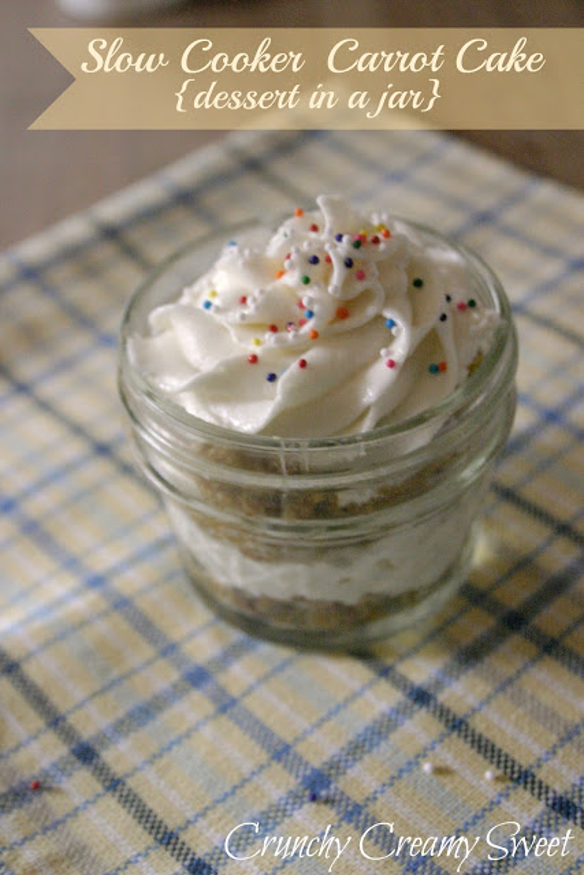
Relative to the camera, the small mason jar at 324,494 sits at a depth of 24.3 cm.
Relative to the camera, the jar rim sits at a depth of 23.7 cm.
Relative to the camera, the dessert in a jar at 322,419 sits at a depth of 24.5 cm.
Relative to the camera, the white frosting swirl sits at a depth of 24.7 cm.
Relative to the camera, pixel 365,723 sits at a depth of 26.3 cm.
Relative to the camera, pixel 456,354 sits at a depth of 25.3 cm.
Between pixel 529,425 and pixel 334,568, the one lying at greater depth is pixel 529,425.
